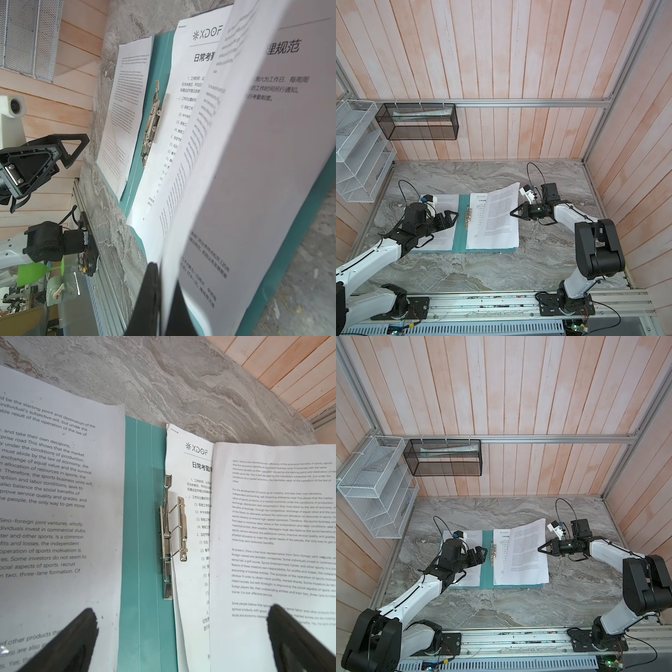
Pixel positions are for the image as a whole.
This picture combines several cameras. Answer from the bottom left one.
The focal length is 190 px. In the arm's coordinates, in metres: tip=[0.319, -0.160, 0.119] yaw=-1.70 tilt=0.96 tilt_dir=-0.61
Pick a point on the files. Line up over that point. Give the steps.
Files: pixel (5, 482)
Where the gripper would land: (117, 601)
Offset right in the picture ~ -0.099 m
Offset up in the picture ~ 0.087 m
Picture right, in the arm's axes = (cos(yaw), sin(yaw)) = (cos(-1.70), sin(-1.70)) = (-0.129, -0.992)
Picture up, in the arm's axes = (-sin(yaw), cos(yaw)) = (0.992, -0.129)
Move = offset right * picture right + offset up * picture up = -0.099 * (-0.129, -0.992) + 0.087 * (0.992, -0.129) = (0.099, 0.087) m
Target = tip + move = (0.319, -0.160) + (0.099, 0.087) = (0.418, -0.073) m
Length of the move = sqrt(0.099**2 + 0.087**2) = 0.132 m
Lined up already (within 0.02 m)? 0.132 >= 0.02, so no
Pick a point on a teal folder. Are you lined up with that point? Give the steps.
Teal folder: pixel (144, 510)
Where the gripper would land: (117, 601)
Offset right in the picture ~ 0.021 m
Offset up in the picture ~ 0.087 m
Picture right, in the arm's axes = (cos(yaw), sin(yaw)) = (cos(-1.70), sin(-1.70)) = (-0.129, -0.992)
Picture up, in the arm's axes = (-sin(yaw), cos(yaw)) = (0.992, -0.129)
Move = offset right * picture right + offset up * picture up = 0.021 * (-0.129, -0.992) + 0.087 * (0.992, -0.129) = (0.084, -0.032) m
Target = tip + move = (0.319, -0.160) + (0.084, -0.032) = (0.403, -0.192) m
Length of the move = sqrt(0.084**2 + (-0.032)**2) = 0.090 m
Lined up (within 0.02 m)? 0.090 >= 0.02, so no
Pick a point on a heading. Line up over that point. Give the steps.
Heading: pixel (202, 467)
Where the gripper would land: (117, 601)
Offset right in the picture ~ 0.107 m
Offset up in the picture ~ 0.167 m
Picture right, in the arm's axes = (cos(yaw), sin(yaw)) = (cos(-1.70), sin(-1.70)) = (-0.129, -0.992)
Picture up, in the arm's axes = (-sin(yaw), cos(yaw)) = (0.992, -0.129)
Move = offset right * picture right + offset up * picture up = 0.107 * (-0.129, -0.992) + 0.167 * (0.992, -0.129) = (0.152, -0.128) m
Target = tip + move = (0.319, -0.160) + (0.152, -0.128) = (0.471, -0.288) m
Length of the move = sqrt(0.152**2 + (-0.128)**2) = 0.199 m
Lined up already (within 0.02 m)? 0.199 >= 0.02, so no
